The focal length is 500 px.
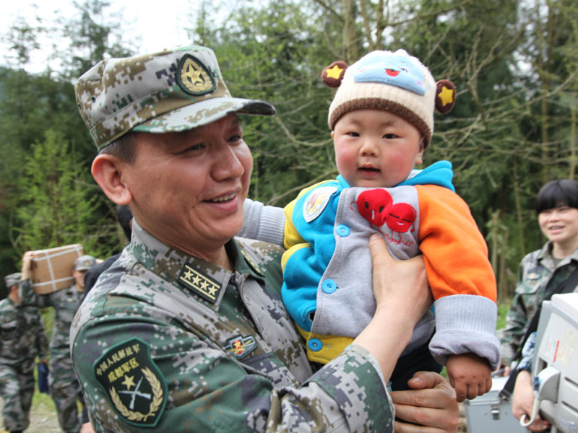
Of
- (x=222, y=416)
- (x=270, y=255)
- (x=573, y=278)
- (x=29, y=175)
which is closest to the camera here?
(x=222, y=416)

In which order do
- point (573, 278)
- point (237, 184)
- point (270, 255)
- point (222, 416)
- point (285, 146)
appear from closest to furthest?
point (222, 416), point (237, 184), point (270, 255), point (573, 278), point (285, 146)

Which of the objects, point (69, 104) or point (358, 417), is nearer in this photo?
point (358, 417)

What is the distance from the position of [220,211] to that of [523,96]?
13.4m

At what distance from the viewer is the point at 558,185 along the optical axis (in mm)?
3766

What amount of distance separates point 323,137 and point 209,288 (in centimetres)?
649

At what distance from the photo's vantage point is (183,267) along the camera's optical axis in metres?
1.37

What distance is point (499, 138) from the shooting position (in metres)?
12.4

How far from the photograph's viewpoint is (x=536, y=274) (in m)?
3.62

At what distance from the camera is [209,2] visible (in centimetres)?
777

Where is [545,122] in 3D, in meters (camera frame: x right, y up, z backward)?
(6.16, 2.26, -11.87)

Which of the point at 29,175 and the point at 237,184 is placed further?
the point at 29,175

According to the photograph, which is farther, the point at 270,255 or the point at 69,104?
the point at 69,104

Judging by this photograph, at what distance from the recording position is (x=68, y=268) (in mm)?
5714

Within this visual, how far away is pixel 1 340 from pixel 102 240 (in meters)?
9.38

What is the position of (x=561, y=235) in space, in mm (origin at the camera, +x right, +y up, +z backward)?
(1945, -137, -3529)

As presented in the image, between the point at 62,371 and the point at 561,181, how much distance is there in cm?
523

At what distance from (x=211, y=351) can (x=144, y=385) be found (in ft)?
0.54

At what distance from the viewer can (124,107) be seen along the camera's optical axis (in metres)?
1.29

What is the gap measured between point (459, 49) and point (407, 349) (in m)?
12.2

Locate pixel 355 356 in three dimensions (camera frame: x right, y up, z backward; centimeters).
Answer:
(16, -34, -120)

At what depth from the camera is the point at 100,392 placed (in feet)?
3.72

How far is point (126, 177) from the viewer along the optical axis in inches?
52.3
